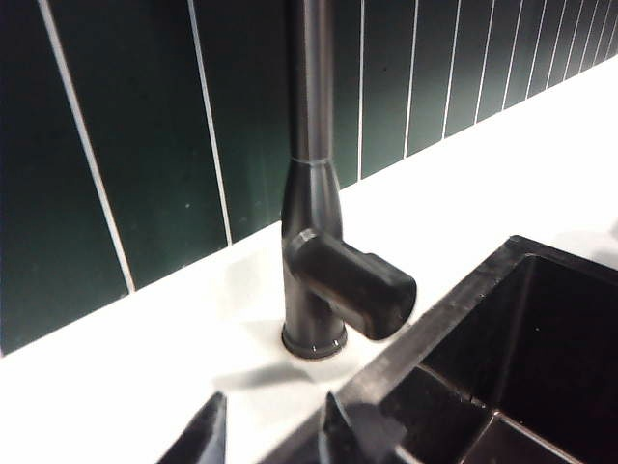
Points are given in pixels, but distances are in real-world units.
The distance separating point (485, 297) and point (539, 376) is roughly 15.1 centimetres.
In camera coordinates, point (35, 300) has a depth of 24.5 centimetres.
Taking depth into account, point (41, 25) and point (159, 262) are 14.9 centimetres apart.
The distance between the lens and point (539, 376) is 44.2 centimetres.
The depth at point (267, 80) is 30.3 centimetres.
